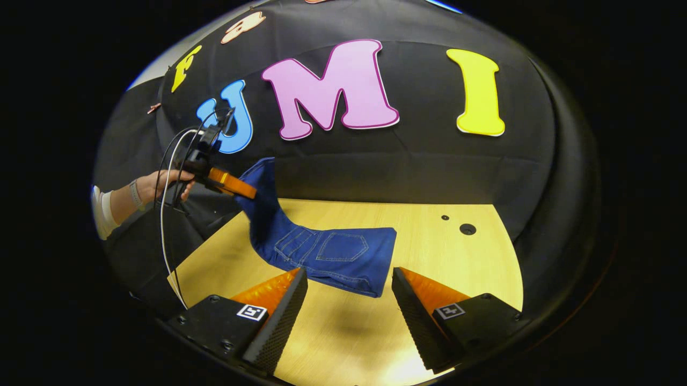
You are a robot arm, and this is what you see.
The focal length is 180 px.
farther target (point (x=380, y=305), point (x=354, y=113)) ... Point (x=354, y=113).
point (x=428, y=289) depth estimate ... 3.7 inches.
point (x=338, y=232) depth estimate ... 19.5 inches.
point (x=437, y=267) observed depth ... 12.8 inches.
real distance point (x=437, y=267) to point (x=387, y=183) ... 12.8 inches.
